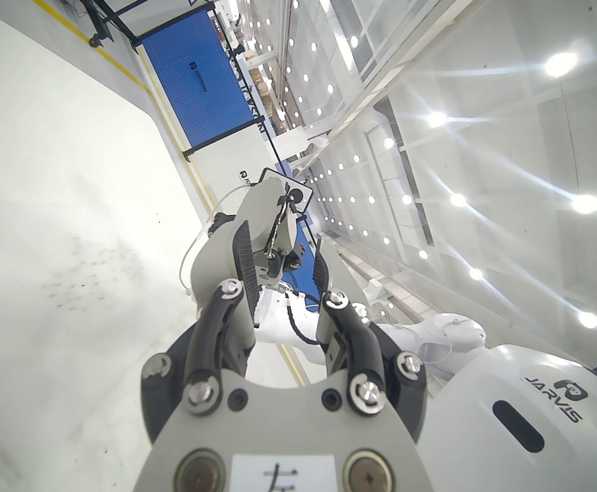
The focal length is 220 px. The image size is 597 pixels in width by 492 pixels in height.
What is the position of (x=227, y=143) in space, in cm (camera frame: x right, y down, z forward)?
(-82.3, -137.9, 292.7)

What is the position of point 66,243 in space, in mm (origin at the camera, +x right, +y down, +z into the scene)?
(-241, -4, 227)

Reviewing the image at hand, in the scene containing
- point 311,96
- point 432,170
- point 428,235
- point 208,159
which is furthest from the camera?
point 311,96

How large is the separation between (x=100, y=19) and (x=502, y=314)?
33.178ft

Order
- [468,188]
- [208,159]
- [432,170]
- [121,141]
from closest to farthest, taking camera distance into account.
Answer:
[121,141] < [208,159] < [468,188] < [432,170]

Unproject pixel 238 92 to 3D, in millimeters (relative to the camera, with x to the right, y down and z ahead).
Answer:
(-656, -1955, 2758)

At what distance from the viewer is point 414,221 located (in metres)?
7.72

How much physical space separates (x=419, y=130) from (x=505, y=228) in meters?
3.82

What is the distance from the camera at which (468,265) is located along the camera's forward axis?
6714 millimetres

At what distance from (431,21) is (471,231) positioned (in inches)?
215.58

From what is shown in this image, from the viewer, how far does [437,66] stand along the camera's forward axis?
5611 mm

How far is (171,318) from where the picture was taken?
357 mm

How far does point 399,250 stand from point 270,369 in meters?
7.39

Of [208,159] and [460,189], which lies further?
[460,189]

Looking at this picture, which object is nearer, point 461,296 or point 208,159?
point 208,159

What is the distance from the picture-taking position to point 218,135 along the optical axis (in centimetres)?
288.6

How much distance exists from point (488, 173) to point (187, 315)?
26.205ft

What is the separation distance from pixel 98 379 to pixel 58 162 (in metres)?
0.26

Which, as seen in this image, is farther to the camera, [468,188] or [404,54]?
[468,188]

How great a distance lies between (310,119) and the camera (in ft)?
29.86

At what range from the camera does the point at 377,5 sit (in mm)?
5219

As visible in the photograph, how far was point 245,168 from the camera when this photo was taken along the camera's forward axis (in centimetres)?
303.9

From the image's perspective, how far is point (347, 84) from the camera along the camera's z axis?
279.02 inches
